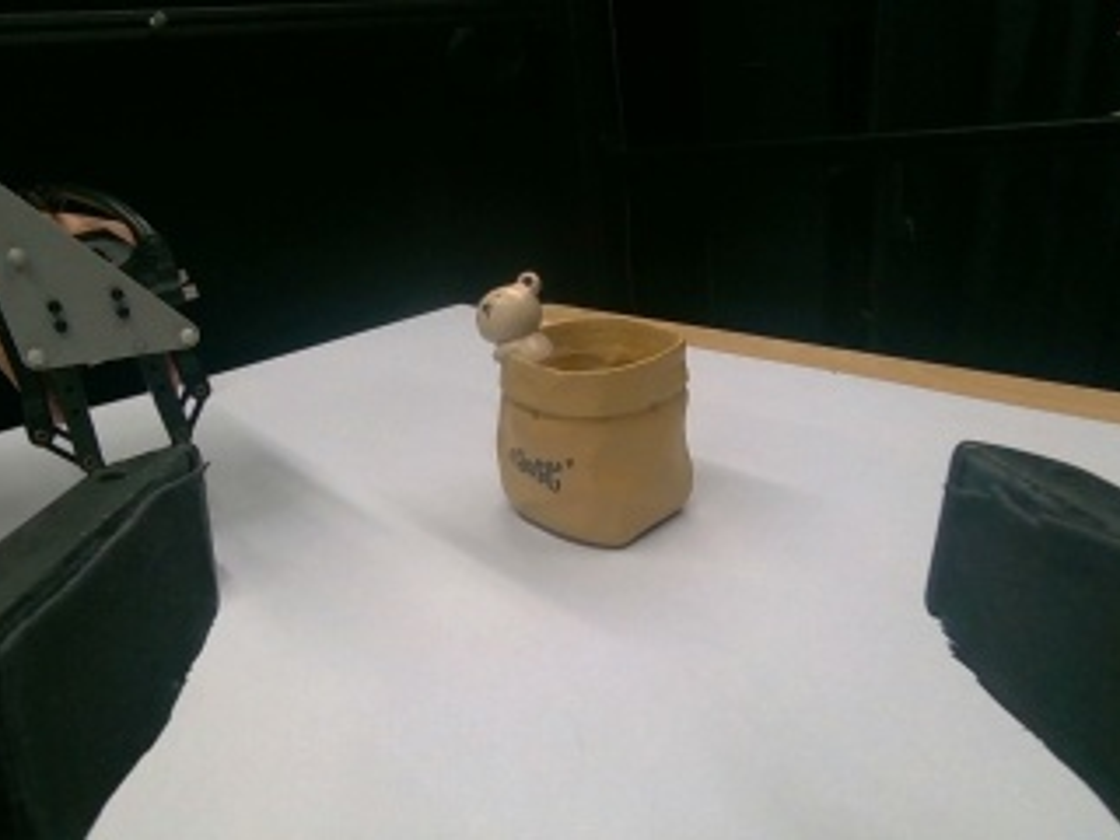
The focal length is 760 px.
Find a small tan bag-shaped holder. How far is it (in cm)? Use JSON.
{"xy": [589, 435], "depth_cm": 29.2}
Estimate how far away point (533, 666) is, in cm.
25.0
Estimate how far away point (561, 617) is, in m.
0.27
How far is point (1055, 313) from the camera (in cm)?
178.7
